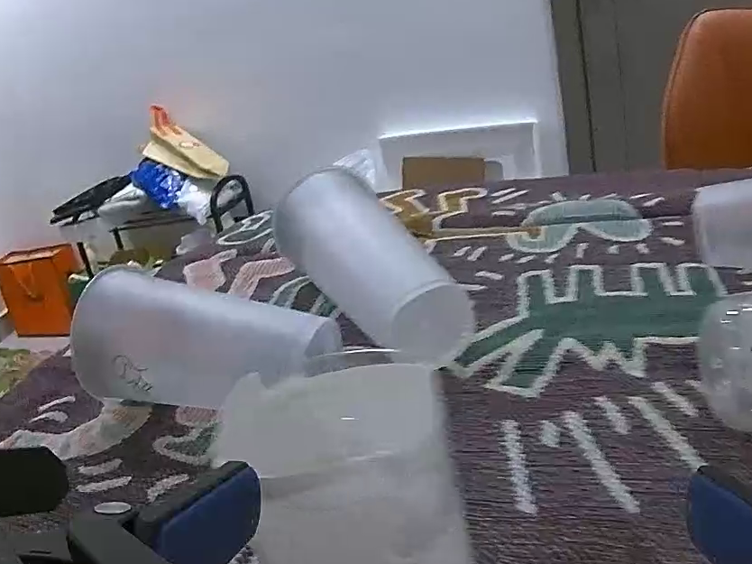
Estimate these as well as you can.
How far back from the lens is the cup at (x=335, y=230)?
roughly 416 millimetres

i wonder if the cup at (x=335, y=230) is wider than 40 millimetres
yes

